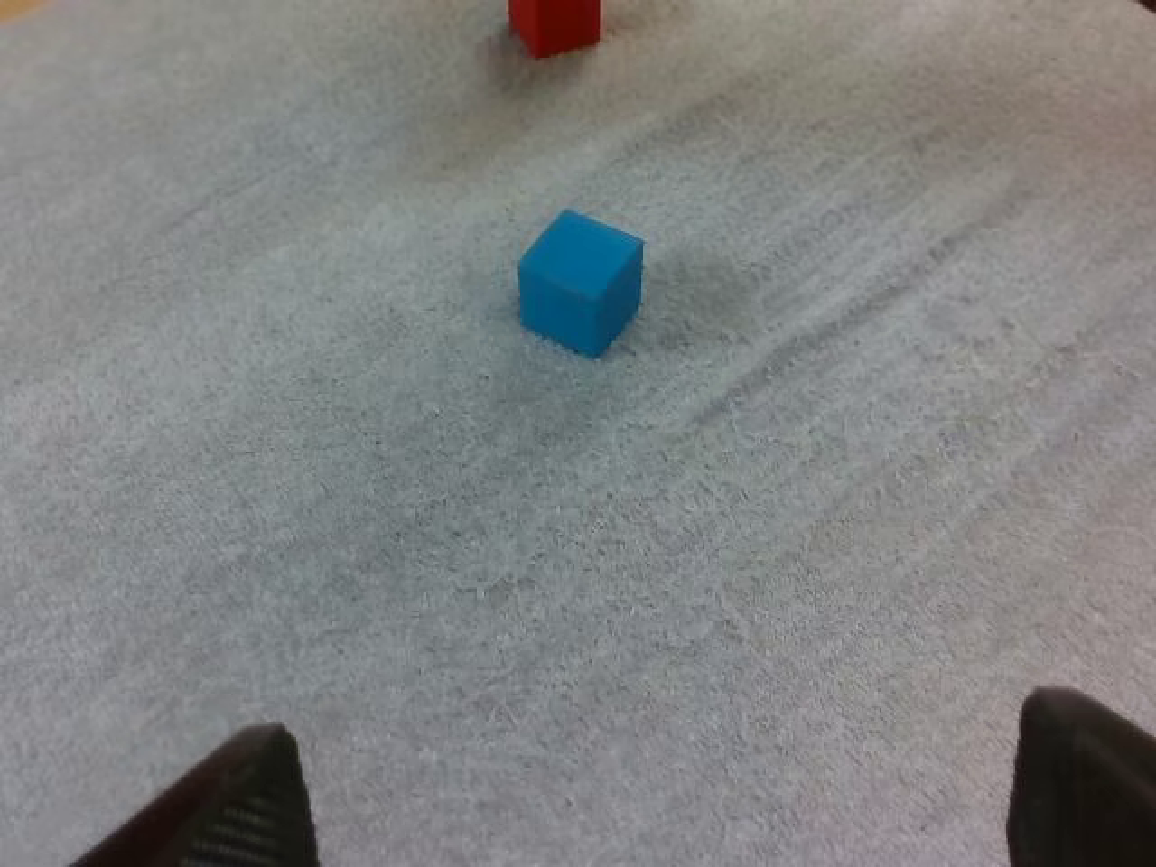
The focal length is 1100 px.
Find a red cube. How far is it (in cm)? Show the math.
Position in the image: (571, 31)
Opposite edges: (515, 28), (600, 28)
Span in the image = 600 − 515 = 85 px
True span ≈ 4.6 cm
Depth = focal length × true span ÷ span in the image = 1100 × 4.6 ÷ 85 = 59.5 cm
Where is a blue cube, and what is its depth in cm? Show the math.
Position in the image: (580, 275)
Opposite edges: (553, 339), (607, 226)
Span in the image = √((607 − 553)² + (339 − 226)²) = 125 px
True span ≈ 5.3 cm
Depth = focal length × true span ÷ span in the image = 1100 × 5.3 ÷ 125 = 46.6 cm
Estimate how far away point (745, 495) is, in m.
0.440
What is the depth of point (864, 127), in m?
0.571
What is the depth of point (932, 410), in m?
0.467
